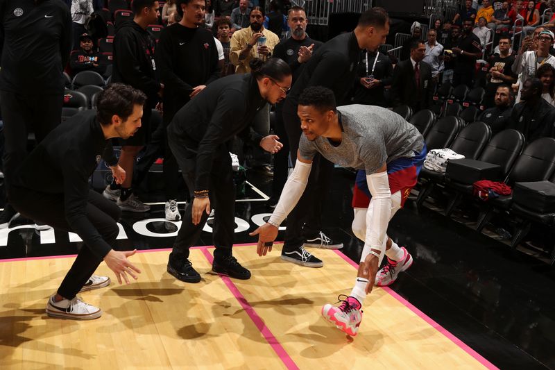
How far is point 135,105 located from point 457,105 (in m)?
6.62

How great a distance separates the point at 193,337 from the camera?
315cm

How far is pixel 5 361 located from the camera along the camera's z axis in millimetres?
2791

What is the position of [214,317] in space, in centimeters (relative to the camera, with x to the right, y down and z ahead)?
(-38, 81, 339)

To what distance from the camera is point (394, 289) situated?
4.02 m

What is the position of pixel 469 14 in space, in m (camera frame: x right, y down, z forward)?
(4.41, -3.90, 12.79)

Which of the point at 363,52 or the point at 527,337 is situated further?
the point at 363,52

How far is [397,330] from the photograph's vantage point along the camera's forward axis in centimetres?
336

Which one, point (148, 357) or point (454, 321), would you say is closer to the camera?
point (148, 357)

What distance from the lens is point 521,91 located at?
612 cm

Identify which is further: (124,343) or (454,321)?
(454,321)

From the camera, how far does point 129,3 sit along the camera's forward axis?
471 inches

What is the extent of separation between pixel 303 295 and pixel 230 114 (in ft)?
4.39

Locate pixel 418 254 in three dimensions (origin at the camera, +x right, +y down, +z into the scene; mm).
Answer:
(1208, 593, 4762)

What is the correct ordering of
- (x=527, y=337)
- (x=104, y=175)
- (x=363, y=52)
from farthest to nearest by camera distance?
(x=363, y=52), (x=104, y=175), (x=527, y=337)

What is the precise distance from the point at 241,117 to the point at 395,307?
1.60 m

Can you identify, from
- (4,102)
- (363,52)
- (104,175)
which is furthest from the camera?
(363,52)

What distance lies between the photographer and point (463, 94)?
32.5 feet

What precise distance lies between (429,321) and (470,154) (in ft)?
9.79

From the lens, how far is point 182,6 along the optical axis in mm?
4809

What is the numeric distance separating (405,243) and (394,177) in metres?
1.62

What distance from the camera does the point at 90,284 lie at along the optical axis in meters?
3.65

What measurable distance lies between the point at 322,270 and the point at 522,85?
3.78 metres
